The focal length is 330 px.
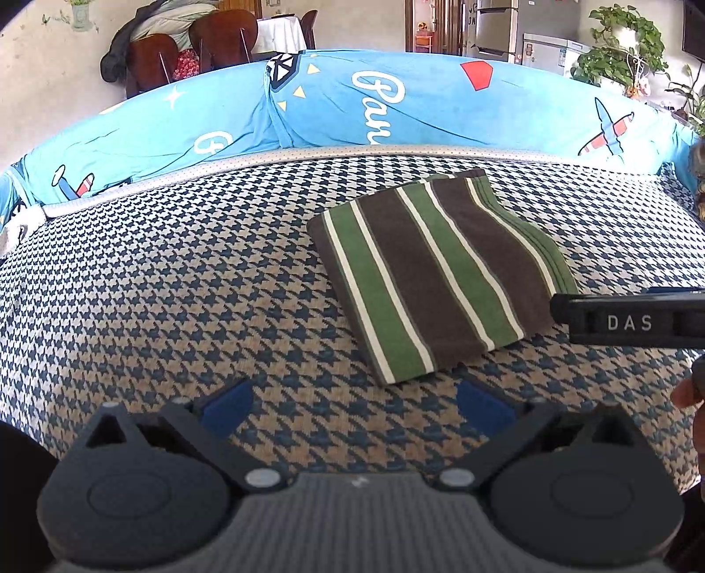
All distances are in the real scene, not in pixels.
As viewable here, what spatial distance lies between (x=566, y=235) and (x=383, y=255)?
0.806ft

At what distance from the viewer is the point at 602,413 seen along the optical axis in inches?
2.78

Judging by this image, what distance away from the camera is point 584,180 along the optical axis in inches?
17.27

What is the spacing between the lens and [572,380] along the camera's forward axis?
21.2cm

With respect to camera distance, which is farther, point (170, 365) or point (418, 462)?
point (170, 365)

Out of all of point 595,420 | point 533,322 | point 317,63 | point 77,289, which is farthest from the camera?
point 317,63

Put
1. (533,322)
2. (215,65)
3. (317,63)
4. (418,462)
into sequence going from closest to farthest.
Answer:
(418,462)
(533,322)
(317,63)
(215,65)

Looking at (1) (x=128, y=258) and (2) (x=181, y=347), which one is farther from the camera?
(1) (x=128, y=258)

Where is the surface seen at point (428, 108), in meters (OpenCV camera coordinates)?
(0.114, -0.322, 0.462)

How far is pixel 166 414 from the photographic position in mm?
77

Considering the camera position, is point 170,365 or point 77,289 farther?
point 77,289

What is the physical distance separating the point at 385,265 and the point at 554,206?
0.932ft

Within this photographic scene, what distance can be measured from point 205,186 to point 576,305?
49.9cm

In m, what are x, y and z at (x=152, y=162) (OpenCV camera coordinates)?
(-0.387, -0.264, 0.482)

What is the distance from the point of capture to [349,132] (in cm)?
48.4

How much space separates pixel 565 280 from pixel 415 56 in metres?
0.441

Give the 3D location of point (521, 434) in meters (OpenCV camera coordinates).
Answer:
(0.041, 0.033, 0.071)

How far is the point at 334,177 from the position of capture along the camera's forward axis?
1.403ft

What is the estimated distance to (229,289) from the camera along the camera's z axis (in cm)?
30.2

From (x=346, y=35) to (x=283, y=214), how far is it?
3.967 metres

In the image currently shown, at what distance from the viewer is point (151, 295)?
0.983 feet

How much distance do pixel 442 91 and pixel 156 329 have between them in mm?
529

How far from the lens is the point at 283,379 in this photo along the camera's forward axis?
9.13 inches
